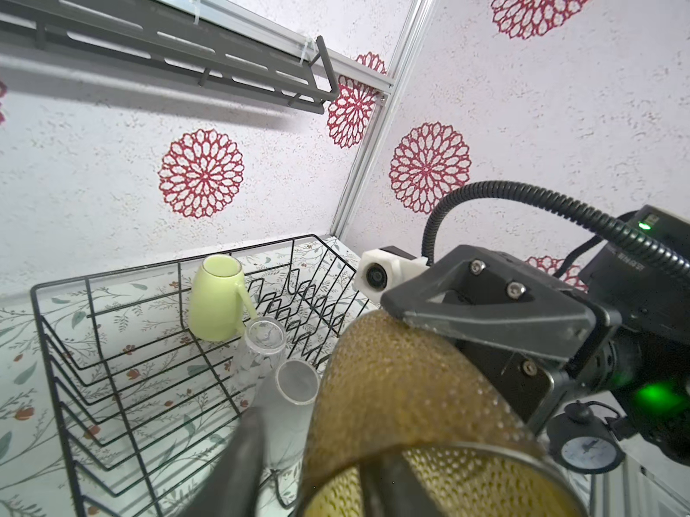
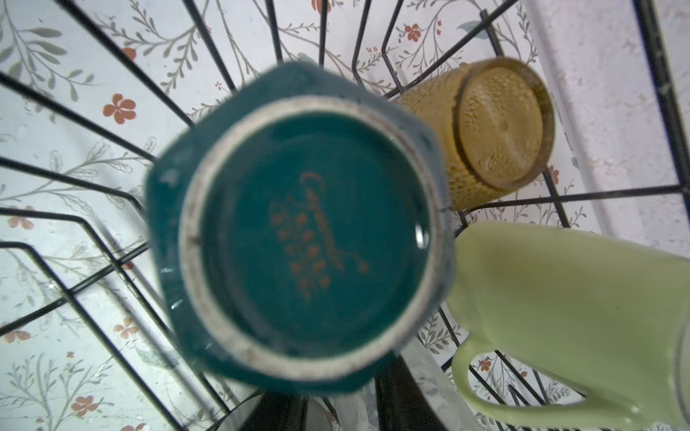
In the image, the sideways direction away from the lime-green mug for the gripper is left.
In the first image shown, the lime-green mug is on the left.
